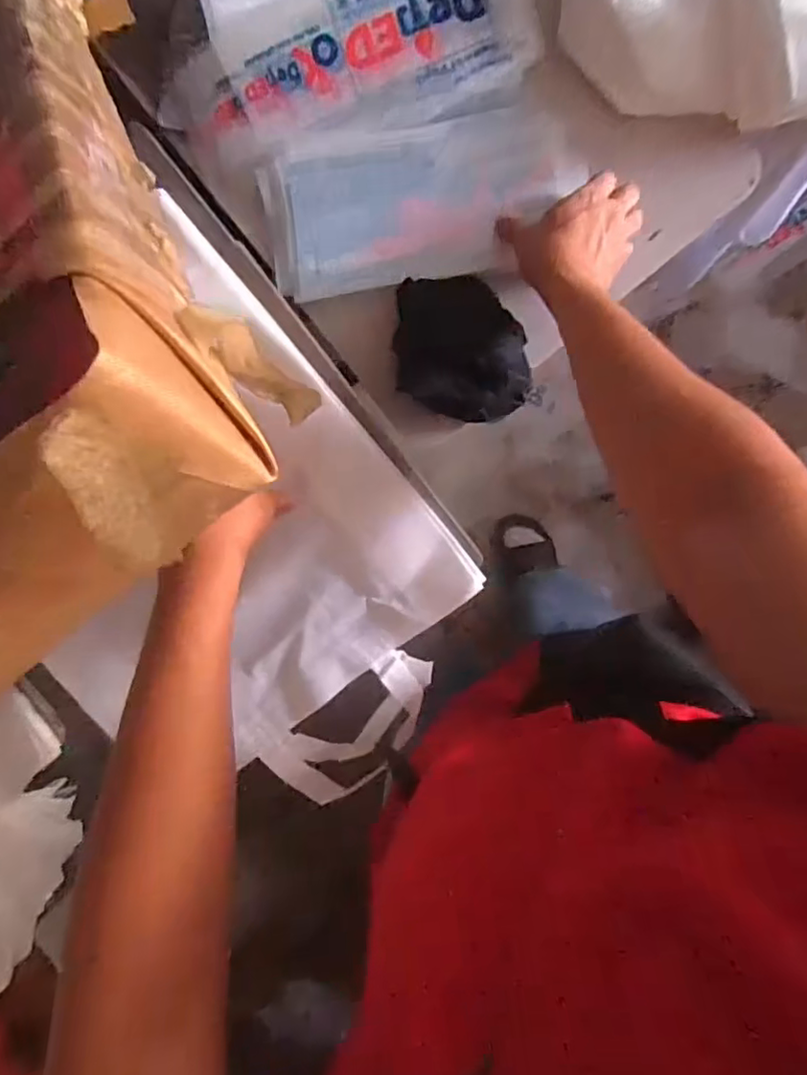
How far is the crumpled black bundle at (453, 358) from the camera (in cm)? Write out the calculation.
Opposite edges: (462, 275), (462, 423)
True span: about 13.6 cm
Span in pixels = 423 - 275 = 148 px
Focal length: about 620 px
Depth = focal length * true span / span in pixels = 620 * 13.6 / 148 = 57.0 cm
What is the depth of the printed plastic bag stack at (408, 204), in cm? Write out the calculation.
Opposite edges: (272, 227), (588, 171)
True span: about 29.4 cm
Span in pixels = sqrt((588 - 272)^2 + (227 - 171)^2) = 321 px
Depth = focal length * true span / span in pixels = 620 * 29.4 / 321 = 56.8 cm
